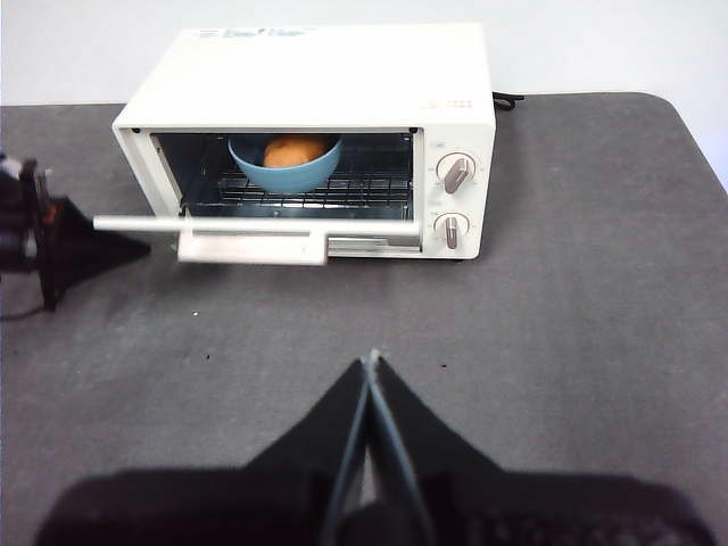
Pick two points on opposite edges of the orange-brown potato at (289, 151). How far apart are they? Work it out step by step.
Real span ≈ 6.2 cm
Edge pixels: (264, 151), (324, 151)
Span in pixels = 324 − 264 = 60 px
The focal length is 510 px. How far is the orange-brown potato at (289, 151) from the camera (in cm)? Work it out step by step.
Distance from the camera = focal length × real span / span in pixels = 510 × 6.2 / 60 = 52.7 cm
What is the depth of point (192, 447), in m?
0.477
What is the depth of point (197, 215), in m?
0.575
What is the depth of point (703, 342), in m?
0.530
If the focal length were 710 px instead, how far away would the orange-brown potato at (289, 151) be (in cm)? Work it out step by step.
Distance from the camera = focal length × real span / span in pixels = 710 × 6.2 / 60 = 73.4 cm
